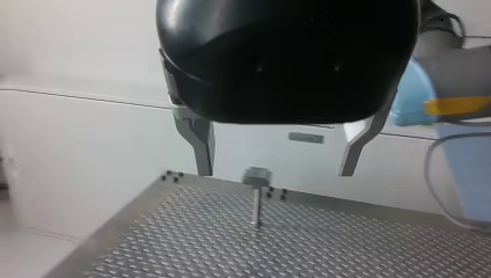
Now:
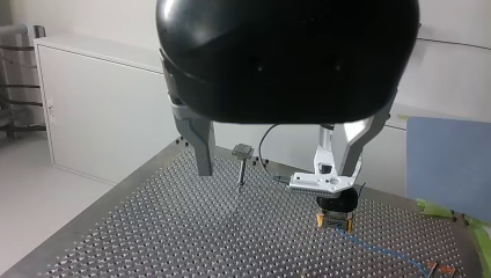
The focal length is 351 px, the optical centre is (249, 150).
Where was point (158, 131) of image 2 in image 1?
[141, 174]
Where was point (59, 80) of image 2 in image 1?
[23, 126]
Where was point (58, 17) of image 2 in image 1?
[22, 59]
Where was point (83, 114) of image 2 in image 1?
[53, 162]
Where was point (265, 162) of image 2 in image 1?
[283, 193]
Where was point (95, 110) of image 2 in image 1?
[66, 157]
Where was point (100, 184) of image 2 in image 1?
[77, 245]
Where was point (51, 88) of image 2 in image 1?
[11, 135]
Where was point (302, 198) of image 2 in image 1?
[347, 237]
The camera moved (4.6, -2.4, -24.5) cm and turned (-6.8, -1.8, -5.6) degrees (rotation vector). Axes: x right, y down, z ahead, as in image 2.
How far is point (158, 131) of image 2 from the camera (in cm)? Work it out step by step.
Match in image 1: (141, 174)
Lens distortion: small
Without the rotation = (141, 174) rotated by (6.8, 1.8, 5.6) degrees = (153, 122)
Shift in y = 122 - 131 = -9 px, too small to triangulate
Depth ≈ 167.6 cm
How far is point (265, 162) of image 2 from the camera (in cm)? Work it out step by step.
Match in image 1: (283, 193)
Lens distortion: small
Without the rotation = (283, 193) rotated by (6.8, 1.8, 5.6) degrees = (292, 155)
Shift in x = 292 - 265 = 27 px
Pixels from centre = 292 - 249 = 43 px
Depth = (focal length * move right - pixels from centre * move ahead) / shift = (351 * 4.6 - 43 * (-24.5)) / 27 = (1614.6 - (-1053.5)) / 27 = 2668.1 / 27 = 98.8 cm
